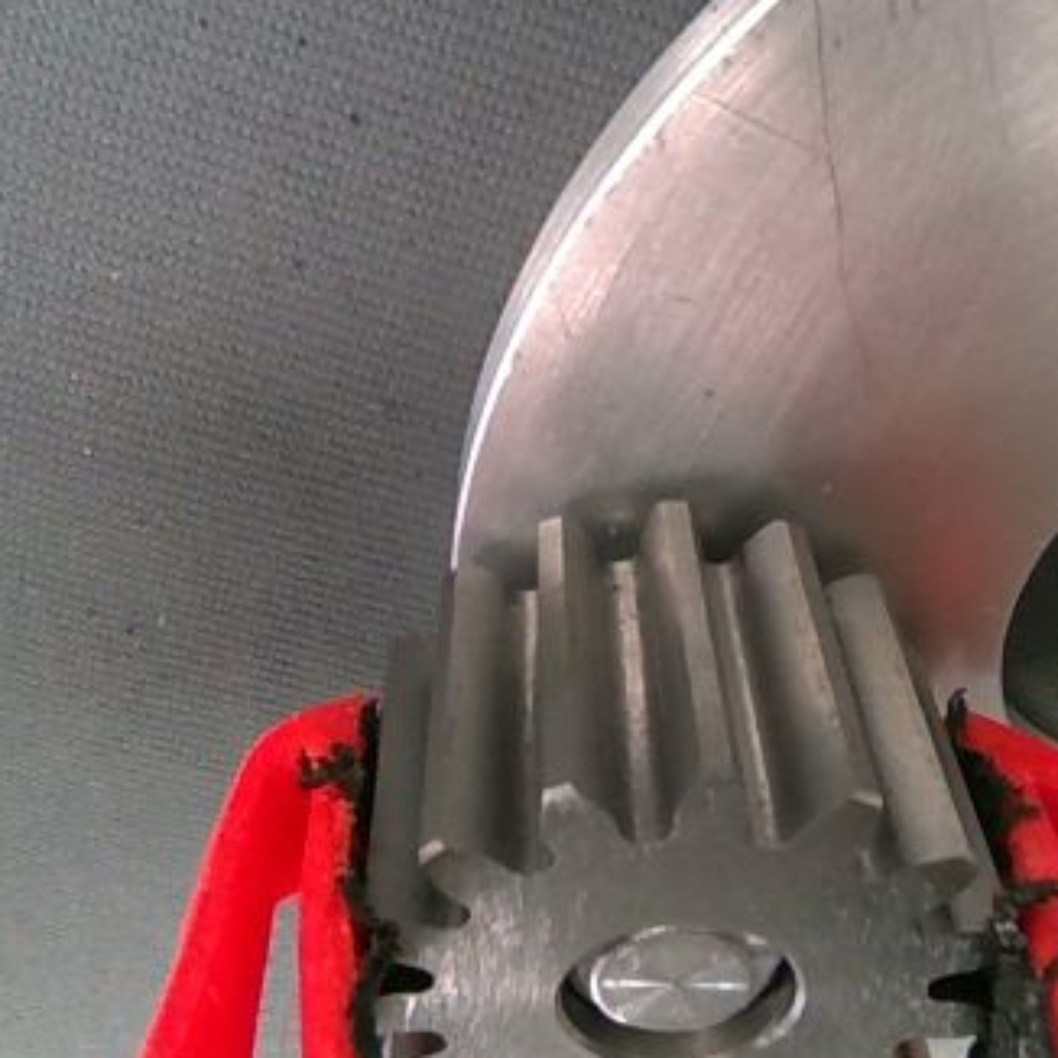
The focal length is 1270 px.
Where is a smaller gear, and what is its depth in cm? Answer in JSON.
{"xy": [686, 871], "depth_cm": 7.5}
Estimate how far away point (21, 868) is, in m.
0.129
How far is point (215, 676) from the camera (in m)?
0.114
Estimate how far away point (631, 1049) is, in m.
0.087
